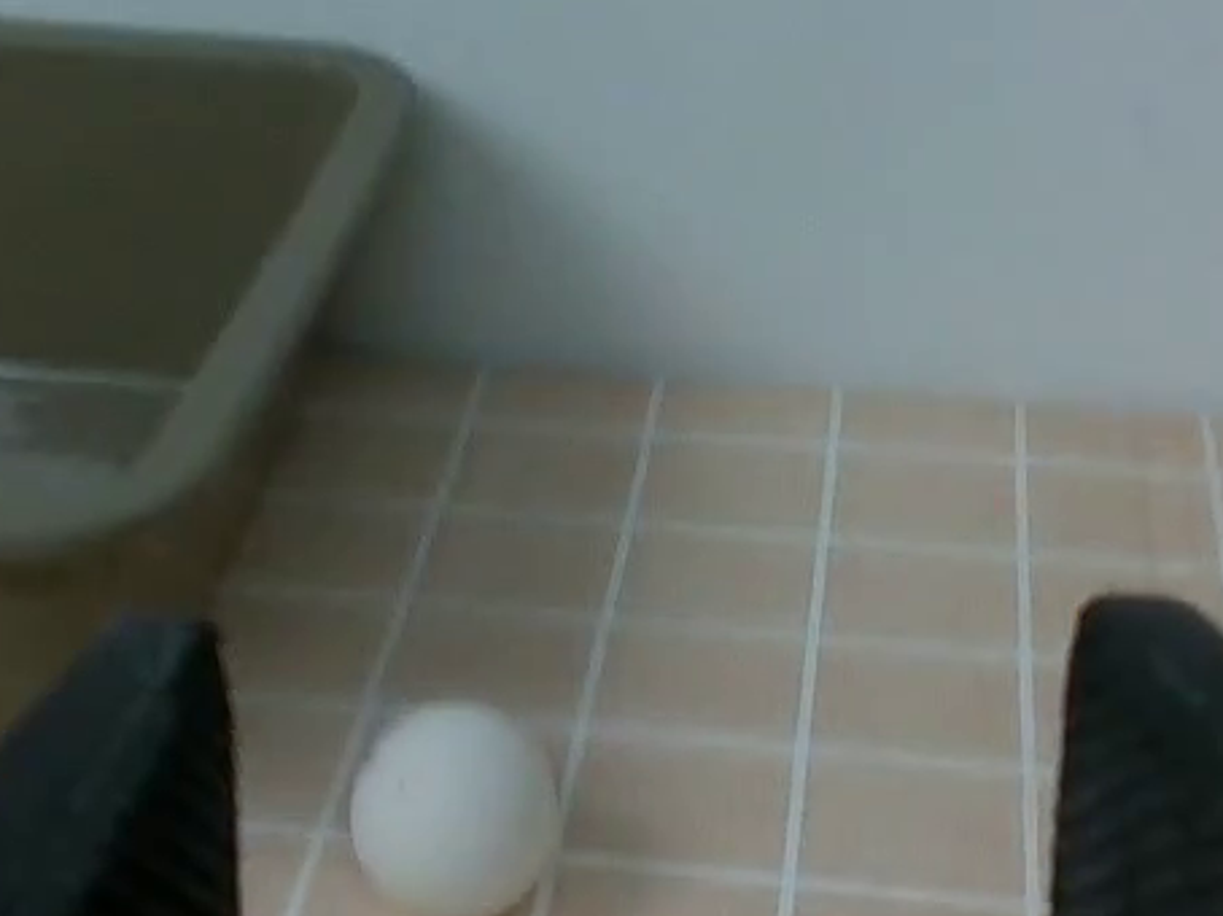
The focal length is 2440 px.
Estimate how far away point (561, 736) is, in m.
0.530
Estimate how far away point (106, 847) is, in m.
0.092
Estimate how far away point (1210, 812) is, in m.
0.094
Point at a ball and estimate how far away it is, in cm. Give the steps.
Position in the image: (453, 788)
Endpoints: (351, 814), (561, 814)
Apparent size = 561 − 351 = 210 px
Physical size ≈ 4.0 cm
Distance from the camera = focal length × physical size ÷ apparent size = 2440 × 4.0 ÷ 210 = 46.5 cm
